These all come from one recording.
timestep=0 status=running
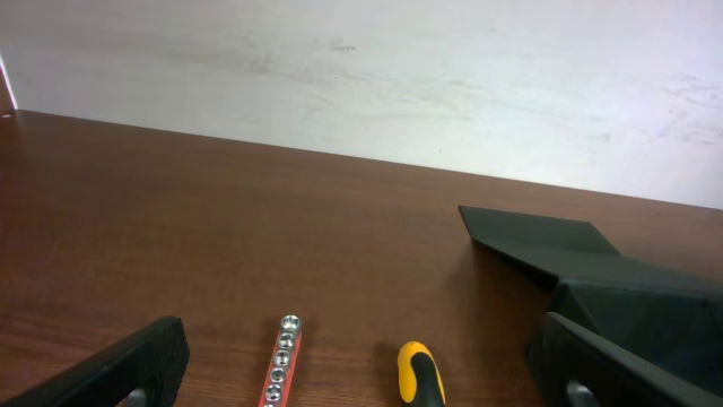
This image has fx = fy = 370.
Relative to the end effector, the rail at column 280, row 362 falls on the left.
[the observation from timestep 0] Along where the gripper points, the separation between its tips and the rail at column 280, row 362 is 10.4 centimeters.
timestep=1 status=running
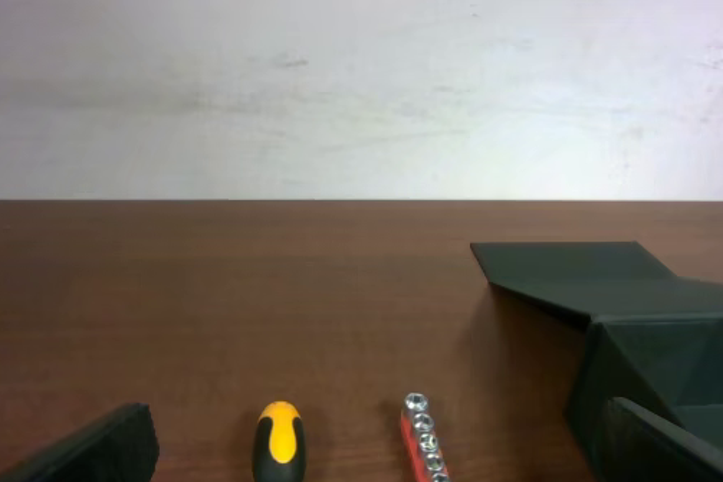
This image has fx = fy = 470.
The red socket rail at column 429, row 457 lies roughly 18.9 centimeters from the fingertips.
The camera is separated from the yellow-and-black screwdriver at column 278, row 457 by 25.4 centimeters.
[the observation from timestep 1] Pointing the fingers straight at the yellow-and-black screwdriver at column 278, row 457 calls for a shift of 5.5 centimeters left and 13.6 centimeters down.
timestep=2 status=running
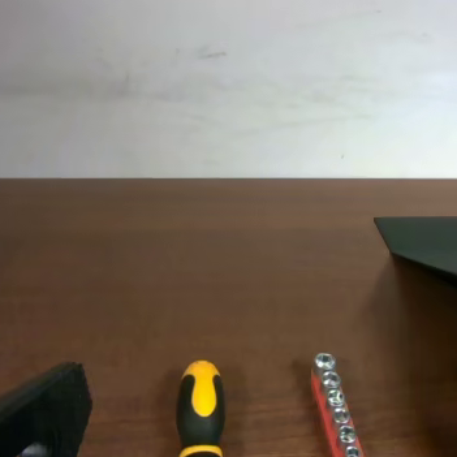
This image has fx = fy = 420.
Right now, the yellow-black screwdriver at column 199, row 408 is 18.5 centimeters from the gripper tips.
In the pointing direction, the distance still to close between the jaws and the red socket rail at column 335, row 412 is 11.8 centimeters.
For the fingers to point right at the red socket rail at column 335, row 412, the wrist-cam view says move down.
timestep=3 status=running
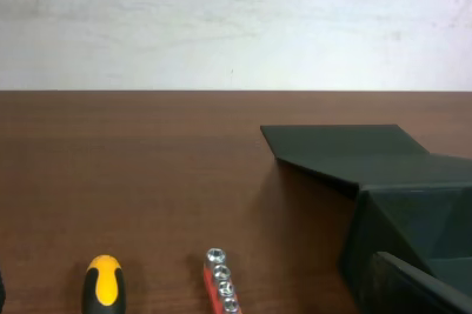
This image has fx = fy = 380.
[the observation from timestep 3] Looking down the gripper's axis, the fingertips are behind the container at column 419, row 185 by 18.1 centimeters.
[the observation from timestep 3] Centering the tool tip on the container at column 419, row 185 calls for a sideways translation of 18.2 centimeters right.
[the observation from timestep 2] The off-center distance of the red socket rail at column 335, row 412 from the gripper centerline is 2.7 centimeters right.
